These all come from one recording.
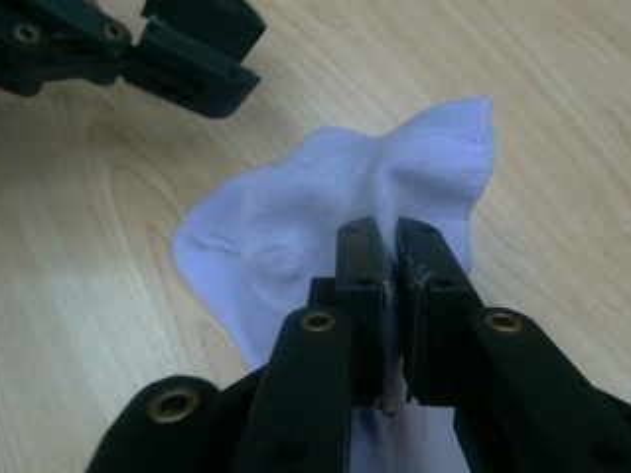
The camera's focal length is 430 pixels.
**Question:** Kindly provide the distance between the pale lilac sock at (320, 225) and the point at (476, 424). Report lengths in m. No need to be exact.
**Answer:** 0.06m

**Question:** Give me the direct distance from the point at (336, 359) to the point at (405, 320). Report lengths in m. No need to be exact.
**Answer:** 0.03m

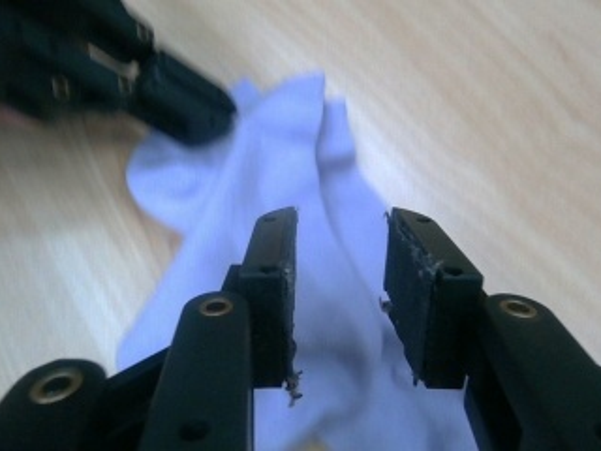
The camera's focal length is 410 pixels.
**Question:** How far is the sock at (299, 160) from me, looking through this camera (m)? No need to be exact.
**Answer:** 0.18m

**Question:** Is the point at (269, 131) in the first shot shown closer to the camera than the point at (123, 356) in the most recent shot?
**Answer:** no

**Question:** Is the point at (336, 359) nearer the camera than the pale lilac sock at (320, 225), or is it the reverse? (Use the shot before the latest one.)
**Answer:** the point at (336, 359)

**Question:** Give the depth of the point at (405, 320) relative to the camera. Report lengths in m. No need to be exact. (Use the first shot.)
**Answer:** 0.08m

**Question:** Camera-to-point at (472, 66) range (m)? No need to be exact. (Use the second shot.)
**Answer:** 0.21m

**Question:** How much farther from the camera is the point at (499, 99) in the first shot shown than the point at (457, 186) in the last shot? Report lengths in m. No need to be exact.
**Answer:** 0.03m

